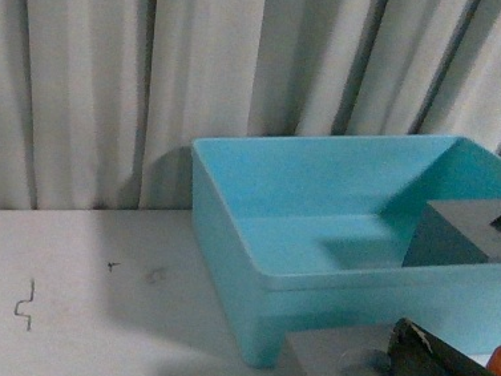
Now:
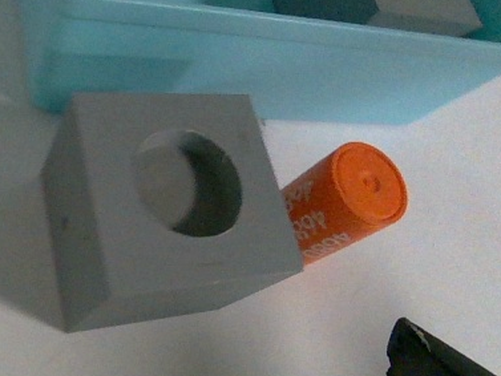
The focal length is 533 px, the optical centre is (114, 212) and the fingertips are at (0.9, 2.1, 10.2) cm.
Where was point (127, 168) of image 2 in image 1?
out of view
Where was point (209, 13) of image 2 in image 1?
[366, 274]
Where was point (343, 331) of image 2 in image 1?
out of view
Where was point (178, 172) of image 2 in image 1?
out of view
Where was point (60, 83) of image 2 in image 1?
[267, 339]
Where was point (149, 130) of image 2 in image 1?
[344, 349]
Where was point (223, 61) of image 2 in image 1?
[382, 308]
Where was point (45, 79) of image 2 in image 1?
[256, 338]
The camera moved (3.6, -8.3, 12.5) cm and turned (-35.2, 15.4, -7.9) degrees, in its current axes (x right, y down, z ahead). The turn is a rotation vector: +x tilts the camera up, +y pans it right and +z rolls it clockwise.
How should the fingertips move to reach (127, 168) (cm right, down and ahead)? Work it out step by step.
In image 1: out of view, so can't triangulate
Estimated depth ≈ 21.4 cm
Right of the camera = (x − centre x) × depth ÷ focal length = (127 − 114) × 21.4 ÷ 533 = 0.5 cm
Down from the camera = (y − centre y) × depth ÷ focal length = (168 − 212) × 21.4 ÷ 533 = -1.8 cm
Offset = (right, down, depth) − fingertips = (0.5, -1.8, 21.4) − (0.9, 2.1, 10.2) = (-0.4, -3.9, 11.2) cm
Between the fingers? no
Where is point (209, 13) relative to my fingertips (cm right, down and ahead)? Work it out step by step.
In image 1: (366, 274)
Lens distortion: small
With the camera's turn undone = (366, 274) rotated by (35.2, -15.4, 7.9) degrees = (233, -42)
Shift in y = -42 − 13 = -55 px
Pixels from centre = -42 − 212 = -254 px
Depth = (focal length × move down − pixels from centre × move ahead) ÷ shift = (533 × (-8.3) − (-254) × 12.5) ÷ (-55) = (-4423.9 − (-3175)) ÷ (-55) = -1248.9 ÷ (-55) = 22.7 cm
Right of the camera = (x − centre x) × depth ÷ focal length = (209 − 114) × 22.7 ÷ 533 = 4.0 cm
Down from the camera = (y − centre y) × depth ÷ focal length = (13 − 212) × 22.7 ÷ 533 = -8.5 cm
Offset = (right, down, depth) − fingertips = (4.0, -8.5, 22.7) − (0.9, 2.1, 10.2) = (3.1, -10.6, 12.5) cm
Between the fingers? no
